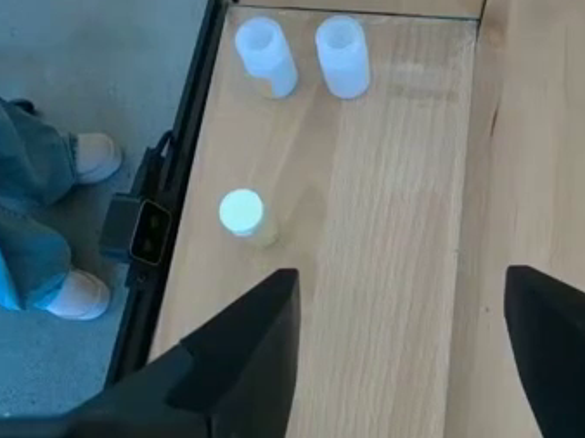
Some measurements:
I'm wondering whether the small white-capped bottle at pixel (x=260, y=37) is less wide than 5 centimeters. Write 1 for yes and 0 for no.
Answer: 1
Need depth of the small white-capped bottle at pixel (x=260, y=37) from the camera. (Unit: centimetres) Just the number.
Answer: 36.6
